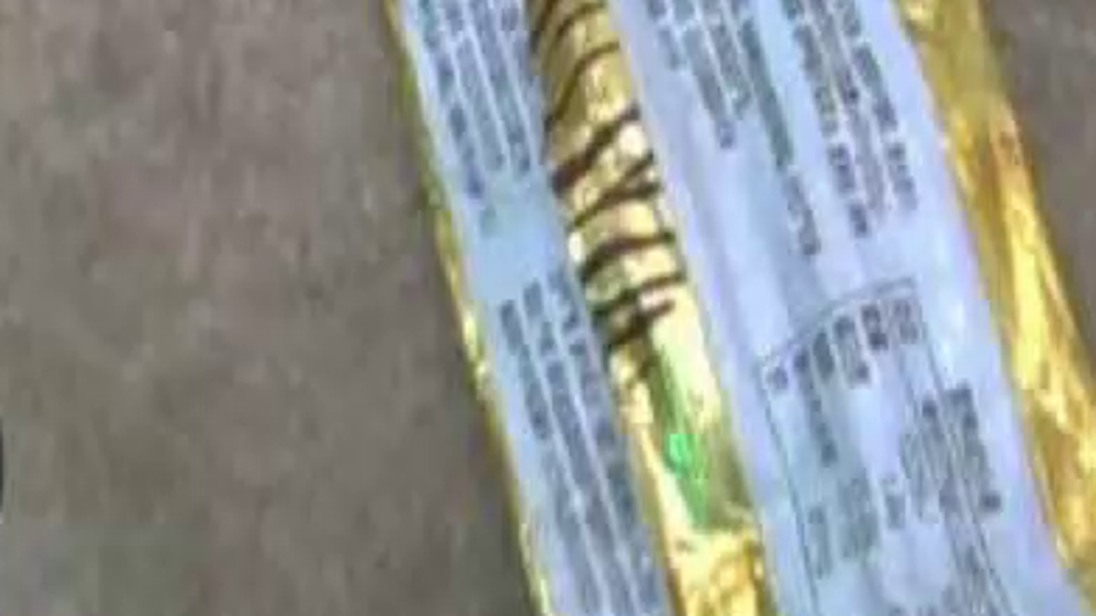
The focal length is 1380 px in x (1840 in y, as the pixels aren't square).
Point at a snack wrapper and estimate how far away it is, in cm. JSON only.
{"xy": [735, 373], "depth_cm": 16.7}
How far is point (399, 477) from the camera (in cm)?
18.0
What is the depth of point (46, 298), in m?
0.19
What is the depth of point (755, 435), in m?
0.17
